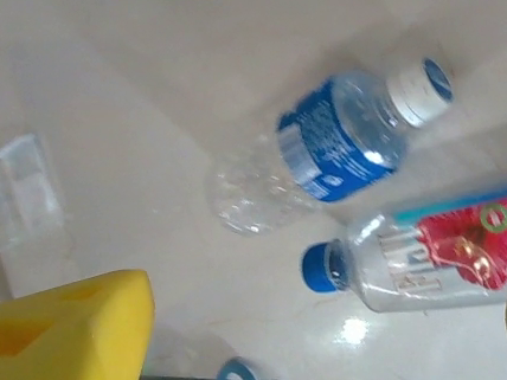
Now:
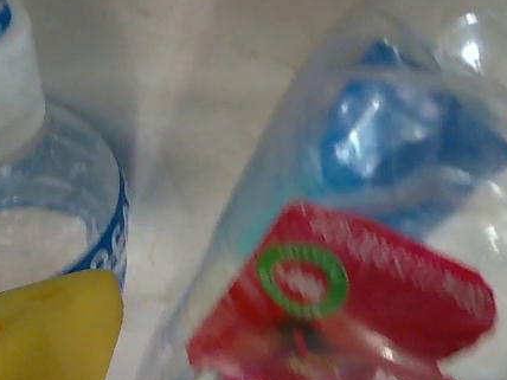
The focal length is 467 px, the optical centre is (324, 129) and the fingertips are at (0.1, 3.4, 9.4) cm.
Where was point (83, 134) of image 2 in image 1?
[408, 136]
